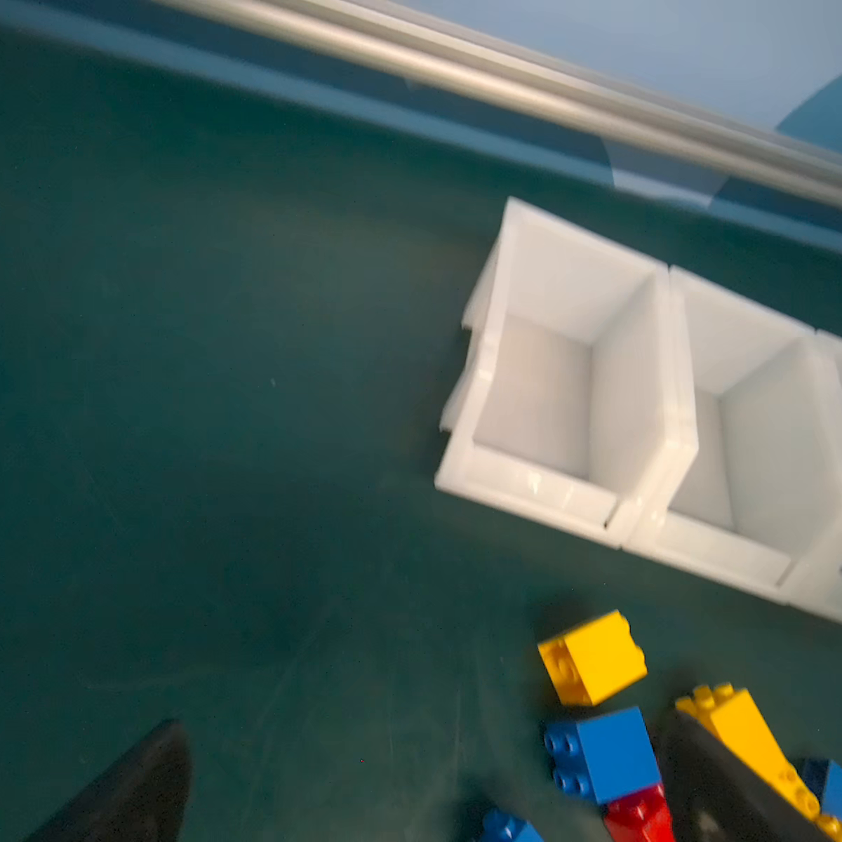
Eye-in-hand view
For a grab at the centre of this view, which way would the grab be too far relative to the white container @ x=569, y=408, right or left?
Answer:
left
Should someone push the yellow lego @ x=593, y=656 leftward, as the camera sees it, to bring it within the gripper's reach?
Answer:
yes
Pushing it toward the image centre, which direction does the yellow lego @ x=593, y=656 go: left or right?
Answer:
left
